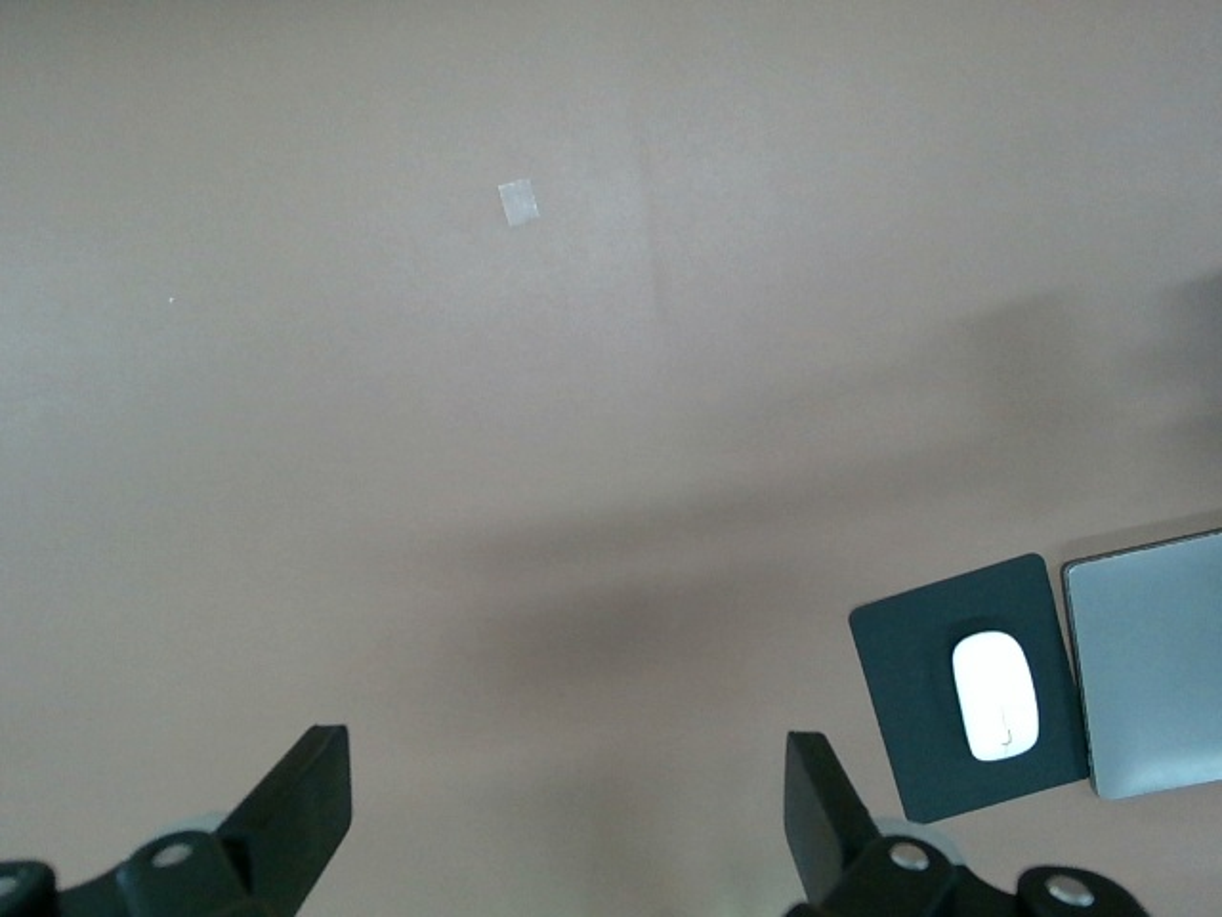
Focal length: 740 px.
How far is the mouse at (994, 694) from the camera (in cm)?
58.4
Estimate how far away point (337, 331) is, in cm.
56.5
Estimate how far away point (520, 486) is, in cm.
58.2
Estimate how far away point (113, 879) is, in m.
0.106
